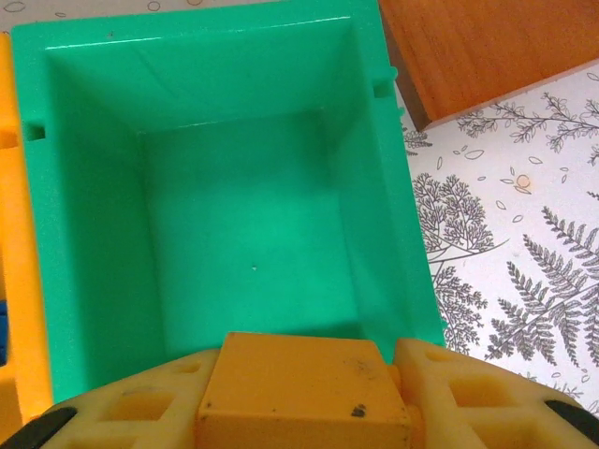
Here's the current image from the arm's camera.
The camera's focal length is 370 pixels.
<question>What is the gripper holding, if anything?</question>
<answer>An orange block</answer>
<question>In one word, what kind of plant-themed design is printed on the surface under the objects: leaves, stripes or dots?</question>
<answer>Leaves</answer>
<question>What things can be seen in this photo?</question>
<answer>Green bin, orange block, orange bin edge, brown wooden object, gripper fingers</answer>
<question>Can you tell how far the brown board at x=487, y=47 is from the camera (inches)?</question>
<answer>7.5 inches</answer>
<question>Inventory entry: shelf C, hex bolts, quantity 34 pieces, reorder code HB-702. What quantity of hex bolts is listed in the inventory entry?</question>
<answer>The entry lists 34 pieces of hex bolts.</answer>
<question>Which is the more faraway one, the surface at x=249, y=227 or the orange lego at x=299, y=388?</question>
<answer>The surface at x=249, y=227</answer>
